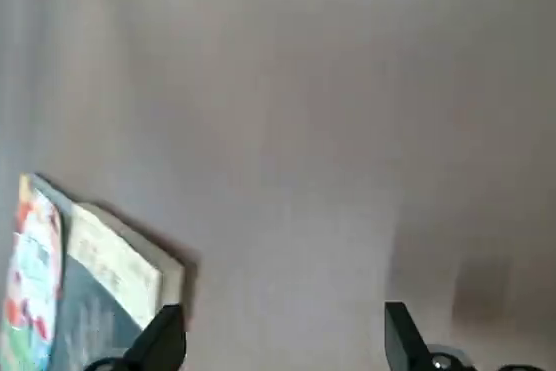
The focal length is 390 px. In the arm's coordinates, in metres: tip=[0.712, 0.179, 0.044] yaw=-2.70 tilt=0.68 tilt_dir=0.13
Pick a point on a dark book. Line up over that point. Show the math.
Dark book: pixel (87, 282)
Where the gripper would land: (346, 289)
Error right in the image ~ -0.257 m
Error up in the image ~ -0.024 m
Image right, in the arm's axes = (cos(yaw), sin(yaw)) = (cos(-2.70), sin(-2.70)) = (-0.904, -0.427)
Image up, in the arm's axes = (-sin(yaw), cos(yaw)) = (0.427, -0.904)
Move = error right * image right + error up * image up = -0.257 * (-0.904, -0.427) + (-0.024) * (0.427, -0.904) = (0.222, 0.131) m
Target = tip + move = (0.712, 0.179) + (0.222, 0.131) = (0.934, 0.310) m
Length of the move = sqrt(0.222**2 + 0.131**2) = 0.258 m
Lined up before moving (within 0.02 m)? 0.258 >= 0.02, so no
